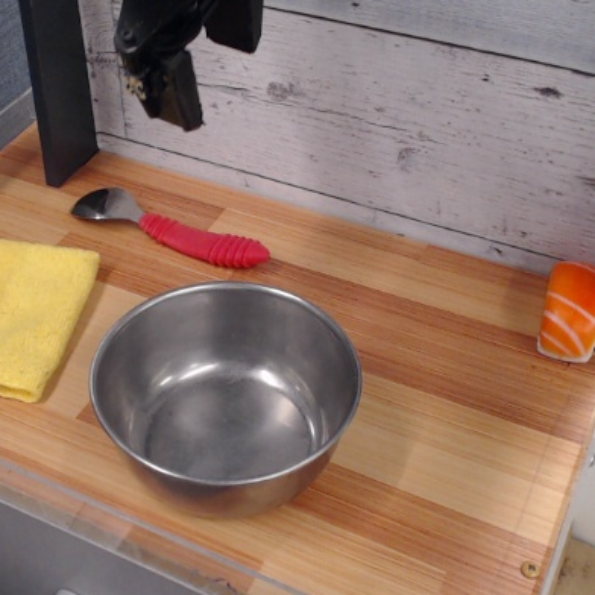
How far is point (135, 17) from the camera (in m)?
0.376
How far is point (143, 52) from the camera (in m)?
0.382
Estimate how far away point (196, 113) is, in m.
0.419
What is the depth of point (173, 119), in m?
0.428
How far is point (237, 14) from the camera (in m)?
0.435
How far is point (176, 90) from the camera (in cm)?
39.4
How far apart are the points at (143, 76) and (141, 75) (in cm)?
0.1
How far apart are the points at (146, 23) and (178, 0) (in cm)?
1.7
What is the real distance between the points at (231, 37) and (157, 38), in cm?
7.6
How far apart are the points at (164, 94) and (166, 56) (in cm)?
1.9
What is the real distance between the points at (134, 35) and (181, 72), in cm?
2.7
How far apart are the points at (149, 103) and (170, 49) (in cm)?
4.2
